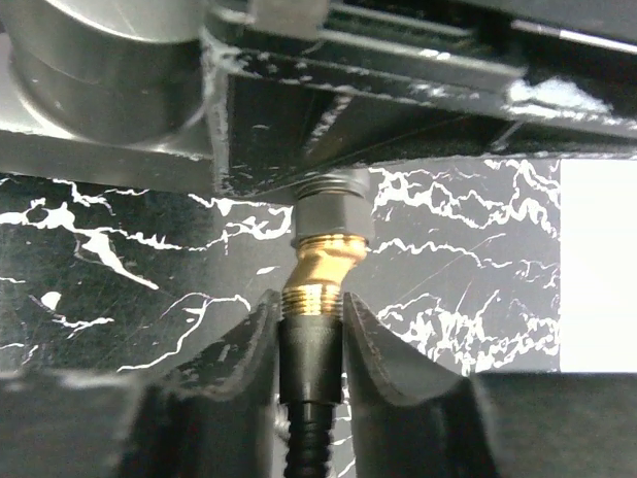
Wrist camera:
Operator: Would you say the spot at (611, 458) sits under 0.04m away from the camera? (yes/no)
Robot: yes
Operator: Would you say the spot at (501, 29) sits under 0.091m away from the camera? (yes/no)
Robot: yes
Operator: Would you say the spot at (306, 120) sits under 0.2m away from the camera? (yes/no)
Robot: yes
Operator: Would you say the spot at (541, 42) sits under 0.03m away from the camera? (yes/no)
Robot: no
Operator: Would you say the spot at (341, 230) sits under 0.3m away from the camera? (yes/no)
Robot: yes
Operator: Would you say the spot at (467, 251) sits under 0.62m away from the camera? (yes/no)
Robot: yes
